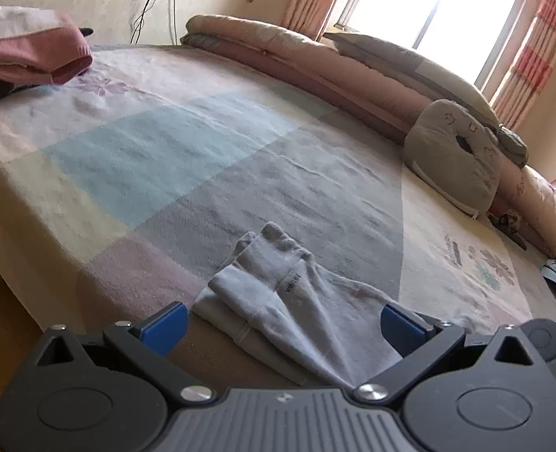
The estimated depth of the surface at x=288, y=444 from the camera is 4.1 centimetres.
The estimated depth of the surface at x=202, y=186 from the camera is 30.4 centimetres.
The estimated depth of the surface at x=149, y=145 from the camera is 32.7 centimetres.
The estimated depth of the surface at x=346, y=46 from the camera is 89.5 centimetres.
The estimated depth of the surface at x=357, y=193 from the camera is 43.5 centimetres.
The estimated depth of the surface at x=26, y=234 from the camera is 17.8 centimetres.
